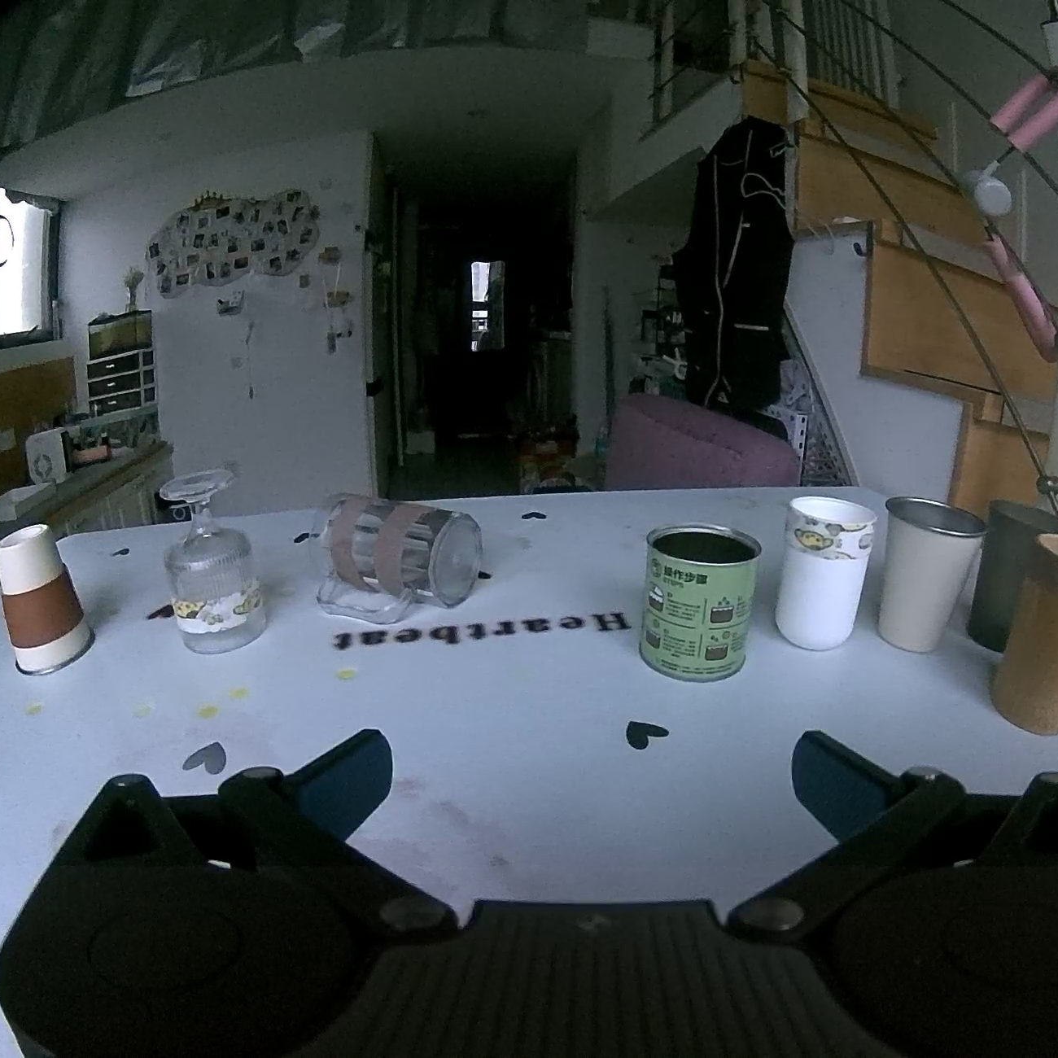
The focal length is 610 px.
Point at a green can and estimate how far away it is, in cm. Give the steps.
Location: (699, 589)
Opposite edges: (645, 598), (751, 606)
Size in pixels = √((751 - 645)² + (606 - 598)²) = 106 px
Physical size ≈ 6.5 cm
Depth = focal length × physical size / size in pixels = 610 × 6.5 / 106 = 37.4 cm
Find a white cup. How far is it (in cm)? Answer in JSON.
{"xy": [826, 534], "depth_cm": 36.2}
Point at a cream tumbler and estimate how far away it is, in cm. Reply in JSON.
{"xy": [934, 541], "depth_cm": 36.1}
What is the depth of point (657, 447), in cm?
128.3
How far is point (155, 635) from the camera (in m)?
0.389
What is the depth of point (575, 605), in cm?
46.3
